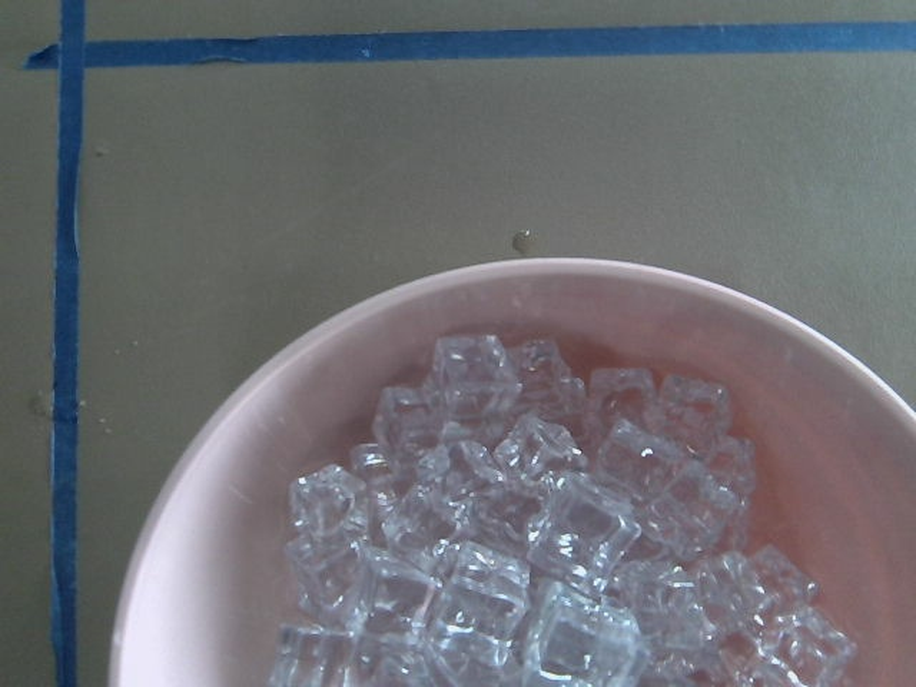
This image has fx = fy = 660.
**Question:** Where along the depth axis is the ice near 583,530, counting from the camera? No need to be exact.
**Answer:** Around 0.20 m.

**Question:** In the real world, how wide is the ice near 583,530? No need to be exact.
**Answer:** Around 0.03 m.

